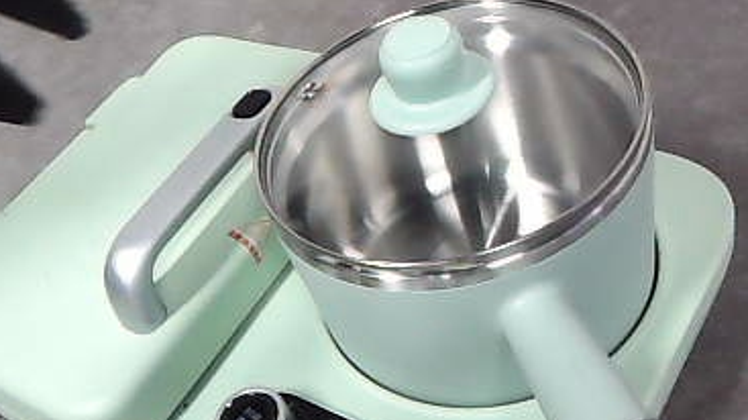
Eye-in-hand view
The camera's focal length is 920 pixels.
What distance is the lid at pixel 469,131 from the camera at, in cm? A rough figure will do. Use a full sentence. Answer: In this image, the depth of the lid at pixel 469,131 is roughly 35 centimetres.
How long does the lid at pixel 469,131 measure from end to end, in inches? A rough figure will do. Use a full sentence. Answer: From one end to the other, the lid at pixel 469,131 is roughly 6 inches.
